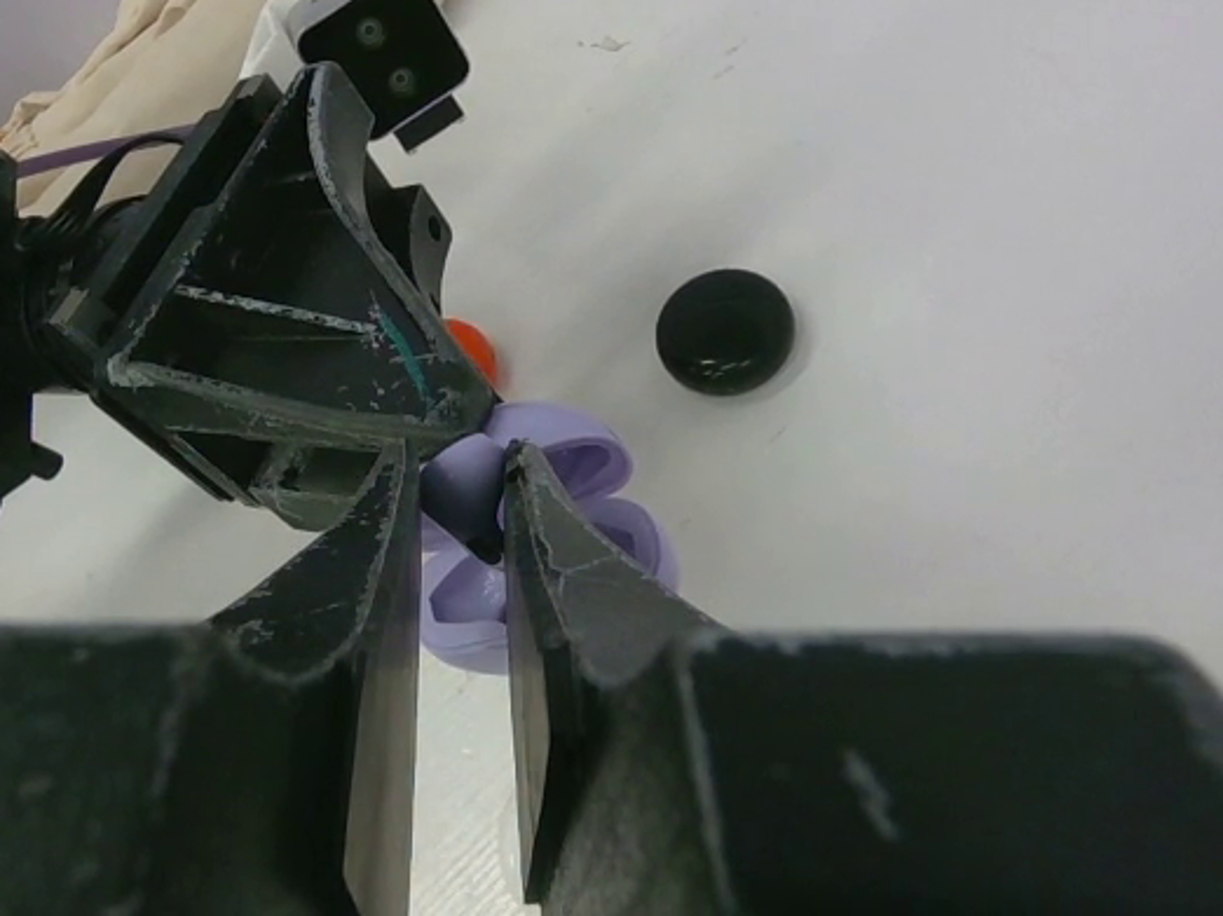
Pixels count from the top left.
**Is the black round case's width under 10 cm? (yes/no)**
Yes

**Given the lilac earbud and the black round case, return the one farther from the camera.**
That's the black round case.

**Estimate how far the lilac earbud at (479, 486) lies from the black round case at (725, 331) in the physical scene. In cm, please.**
~20.4 cm

